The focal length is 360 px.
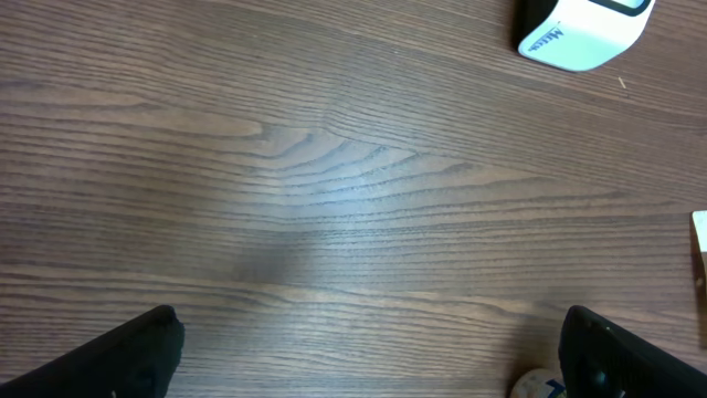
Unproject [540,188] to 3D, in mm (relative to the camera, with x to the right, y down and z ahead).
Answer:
(178, -11, 344)

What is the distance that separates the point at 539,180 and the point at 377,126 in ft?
0.557

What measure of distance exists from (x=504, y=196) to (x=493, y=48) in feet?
0.456

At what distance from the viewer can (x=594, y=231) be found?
36.0 cm

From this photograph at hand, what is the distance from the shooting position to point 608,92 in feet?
1.209

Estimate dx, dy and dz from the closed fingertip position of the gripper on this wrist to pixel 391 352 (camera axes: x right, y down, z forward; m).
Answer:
(0.031, 0.094, 0.206)

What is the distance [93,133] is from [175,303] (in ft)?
0.438

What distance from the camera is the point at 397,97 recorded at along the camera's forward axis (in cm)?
30.8

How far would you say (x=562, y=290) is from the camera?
0.348 metres

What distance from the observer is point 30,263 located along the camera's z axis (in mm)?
238

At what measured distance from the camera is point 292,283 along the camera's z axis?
28.2cm

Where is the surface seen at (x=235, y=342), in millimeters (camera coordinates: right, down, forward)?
(-91, 107, 270)

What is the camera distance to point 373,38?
11.99 inches

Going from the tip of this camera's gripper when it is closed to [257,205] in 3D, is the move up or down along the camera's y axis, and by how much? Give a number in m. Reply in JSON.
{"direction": "up", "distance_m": 0.030}

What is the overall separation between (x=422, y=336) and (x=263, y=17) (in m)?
0.294

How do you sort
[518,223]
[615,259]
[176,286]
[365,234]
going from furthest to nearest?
1. [615,259]
2. [518,223]
3. [365,234]
4. [176,286]

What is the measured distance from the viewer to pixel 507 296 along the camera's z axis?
0.332 metres

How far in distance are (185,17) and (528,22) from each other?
290 millimetres

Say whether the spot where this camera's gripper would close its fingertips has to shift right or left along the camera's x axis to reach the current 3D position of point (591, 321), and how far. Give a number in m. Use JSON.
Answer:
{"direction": "right", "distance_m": 0.052}

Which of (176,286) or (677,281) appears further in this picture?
(677,281)

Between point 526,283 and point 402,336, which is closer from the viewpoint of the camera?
point 402,336

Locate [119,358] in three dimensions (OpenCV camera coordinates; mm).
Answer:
(-48, 32, 73)

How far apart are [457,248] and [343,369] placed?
142 millimetres

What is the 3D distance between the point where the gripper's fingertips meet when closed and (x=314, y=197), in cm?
19.9

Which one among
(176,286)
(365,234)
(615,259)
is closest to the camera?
(176,286)

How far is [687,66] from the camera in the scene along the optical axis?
39.8 cm

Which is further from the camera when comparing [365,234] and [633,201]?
[633,201]
